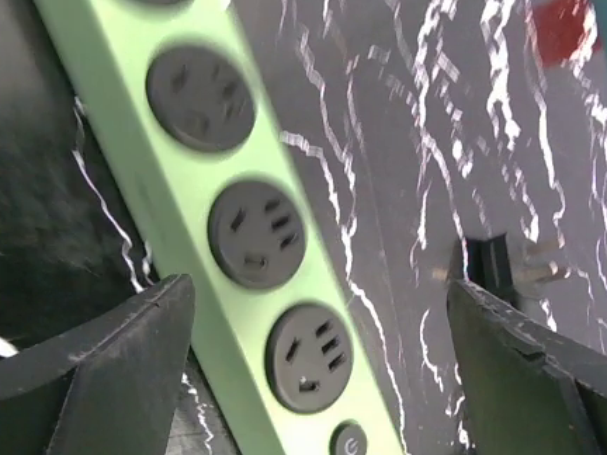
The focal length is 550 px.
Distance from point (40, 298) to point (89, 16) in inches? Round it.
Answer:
3in
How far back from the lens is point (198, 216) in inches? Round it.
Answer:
6in
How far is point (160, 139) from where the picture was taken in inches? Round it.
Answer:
6in
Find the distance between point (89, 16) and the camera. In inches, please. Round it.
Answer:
6in
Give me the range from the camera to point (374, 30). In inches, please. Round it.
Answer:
10in
